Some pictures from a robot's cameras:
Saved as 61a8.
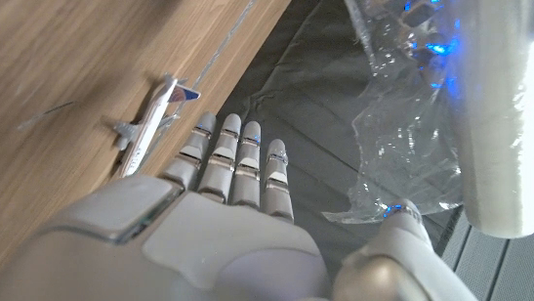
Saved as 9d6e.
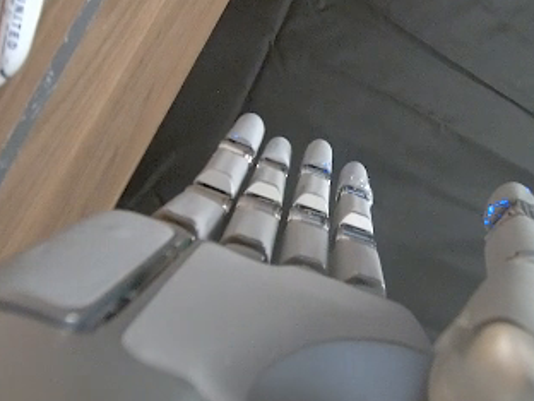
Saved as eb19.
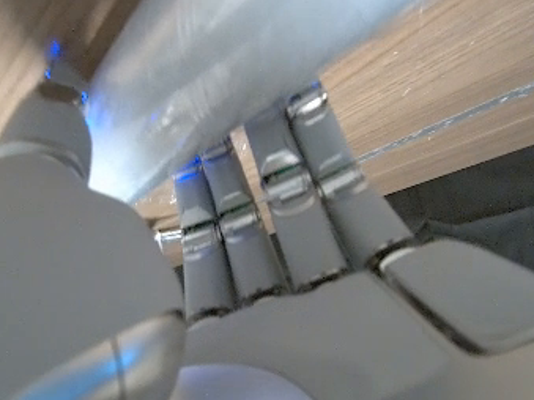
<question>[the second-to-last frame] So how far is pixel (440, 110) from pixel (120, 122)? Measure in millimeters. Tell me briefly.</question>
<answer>Straight-line distance, pixel (440, 110) to pixel (120, 122): 440 millimetres.</answer>
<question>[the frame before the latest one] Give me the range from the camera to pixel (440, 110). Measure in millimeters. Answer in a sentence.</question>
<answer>The distance from the camera to pixel (440, 110) comes out to 550 millimetres.</answer>
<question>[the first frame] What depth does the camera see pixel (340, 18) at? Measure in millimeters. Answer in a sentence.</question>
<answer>Looking through the camera, pixel (340, 18) is about 724 millimetres away.</answer>
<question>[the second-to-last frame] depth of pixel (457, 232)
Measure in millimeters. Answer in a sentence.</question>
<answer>Pixel (457, 232) has a depth from the camera of 570 millimetres.</answer>
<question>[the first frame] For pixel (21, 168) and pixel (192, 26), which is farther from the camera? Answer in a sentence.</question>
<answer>Checking pixel (21, 168) against pixel (192, 26), the farther from the camera turns out to be pixel (192, 26).</answer>
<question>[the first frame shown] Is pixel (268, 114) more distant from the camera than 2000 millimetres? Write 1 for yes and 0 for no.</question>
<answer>0</answer>
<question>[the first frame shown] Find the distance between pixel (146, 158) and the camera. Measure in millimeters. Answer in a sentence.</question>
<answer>The depth of pixel (146, 158) is 362 millimetres.</answer>
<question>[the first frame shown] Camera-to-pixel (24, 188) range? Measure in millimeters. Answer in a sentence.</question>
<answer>The camera is separated from pixel (24, 188) by 176 millimetres.</answer>
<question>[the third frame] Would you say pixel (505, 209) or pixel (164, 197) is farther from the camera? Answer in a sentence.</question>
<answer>Of pixel (505, 209) and pixel (164, 197), the more remote from the camera is pixel (505, 209).</answer>
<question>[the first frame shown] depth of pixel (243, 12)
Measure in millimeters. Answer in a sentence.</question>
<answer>The camera is separated from pixel (243, 12) by 399 millimetres.</answer>
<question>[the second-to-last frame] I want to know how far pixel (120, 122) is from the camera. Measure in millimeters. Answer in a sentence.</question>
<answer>Pixel (120, 122) has a depth from the camera of 445 millimetres.</answer>
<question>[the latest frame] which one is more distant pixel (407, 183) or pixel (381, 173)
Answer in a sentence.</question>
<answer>Between pixel (407, 183) and pixel (381, 173), the more distant from the lens is pixel (407, 183).</answer>
